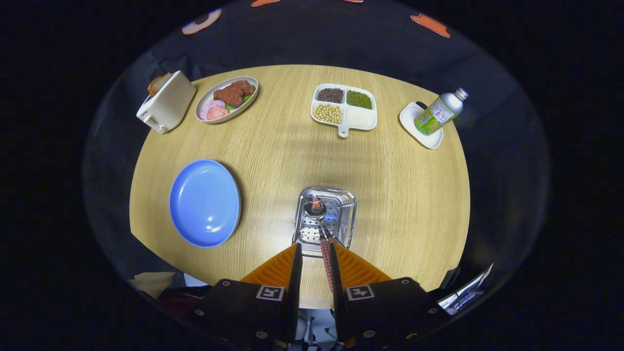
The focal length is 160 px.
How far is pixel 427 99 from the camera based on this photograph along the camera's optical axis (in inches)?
14.05

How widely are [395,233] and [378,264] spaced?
0.262 feet

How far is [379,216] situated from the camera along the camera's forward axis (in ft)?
0.907

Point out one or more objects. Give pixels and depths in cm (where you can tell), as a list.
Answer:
- white toaster (168, 105)
- bottle (441, 112): 21.2 cm
- perforated metal cutlery holder (348, 214)
- round wooden table (273, 146): 30.8 cm
- spoon (314, 208)
- blue plate (204, 202): 27.3 cm

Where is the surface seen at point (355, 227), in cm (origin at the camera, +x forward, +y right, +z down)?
(27.1, 7.1, 9.5)

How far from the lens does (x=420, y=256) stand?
0.256 metres

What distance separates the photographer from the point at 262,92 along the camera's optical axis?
1.141ft

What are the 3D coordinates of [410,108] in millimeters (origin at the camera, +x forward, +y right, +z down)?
(325, 251, -224)

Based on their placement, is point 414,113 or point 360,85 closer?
point 414,113

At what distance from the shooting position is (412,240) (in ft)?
0.870

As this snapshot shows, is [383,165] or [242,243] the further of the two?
[383,165]

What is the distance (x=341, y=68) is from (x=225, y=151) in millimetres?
438

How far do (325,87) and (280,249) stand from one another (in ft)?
1.396

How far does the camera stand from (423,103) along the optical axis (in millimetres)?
343

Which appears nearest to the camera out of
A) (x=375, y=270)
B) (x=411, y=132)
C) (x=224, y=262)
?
(x=375, y=270)

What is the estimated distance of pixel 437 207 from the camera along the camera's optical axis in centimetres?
28.1

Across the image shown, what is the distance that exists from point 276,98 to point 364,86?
0.244 meters

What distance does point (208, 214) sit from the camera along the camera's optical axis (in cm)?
26.8
